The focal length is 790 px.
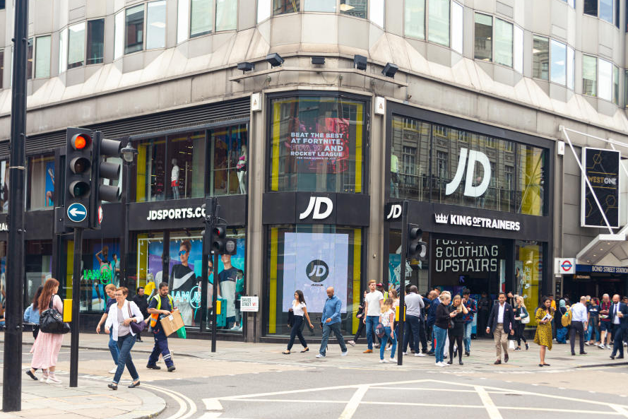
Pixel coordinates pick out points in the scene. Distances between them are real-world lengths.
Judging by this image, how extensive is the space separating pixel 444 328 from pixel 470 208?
10924mm

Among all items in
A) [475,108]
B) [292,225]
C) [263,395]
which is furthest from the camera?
[475,108]

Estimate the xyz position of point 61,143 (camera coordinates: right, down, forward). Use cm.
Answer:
(-1005, -262, 3149)

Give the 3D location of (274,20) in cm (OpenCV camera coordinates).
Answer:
(-124, -589, 2475)

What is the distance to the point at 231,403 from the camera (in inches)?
455

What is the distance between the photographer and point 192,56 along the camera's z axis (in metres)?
26.9

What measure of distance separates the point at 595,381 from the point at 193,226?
14563mm

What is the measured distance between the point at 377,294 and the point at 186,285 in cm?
865

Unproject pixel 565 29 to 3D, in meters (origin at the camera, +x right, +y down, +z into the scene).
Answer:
(10.38, -7.44, 32.83)

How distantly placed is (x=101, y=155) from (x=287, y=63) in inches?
529

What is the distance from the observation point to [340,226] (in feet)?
79.3

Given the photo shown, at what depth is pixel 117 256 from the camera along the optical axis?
29.2 m

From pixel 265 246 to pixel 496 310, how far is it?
778cm

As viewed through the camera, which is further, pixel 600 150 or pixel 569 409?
pixel 600 150

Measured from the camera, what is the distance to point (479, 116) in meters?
28.5

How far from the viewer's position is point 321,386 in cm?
1371

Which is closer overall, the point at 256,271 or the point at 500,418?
the point at 500,418

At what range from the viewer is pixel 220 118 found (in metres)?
25.9

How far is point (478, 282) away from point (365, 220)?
328 inches

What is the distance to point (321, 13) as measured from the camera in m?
24.4

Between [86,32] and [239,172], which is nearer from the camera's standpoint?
[239,172]

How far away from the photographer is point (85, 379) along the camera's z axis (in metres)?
13.9

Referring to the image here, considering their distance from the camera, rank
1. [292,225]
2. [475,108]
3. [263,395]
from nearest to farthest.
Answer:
[263,395], [292,225], [475,108]
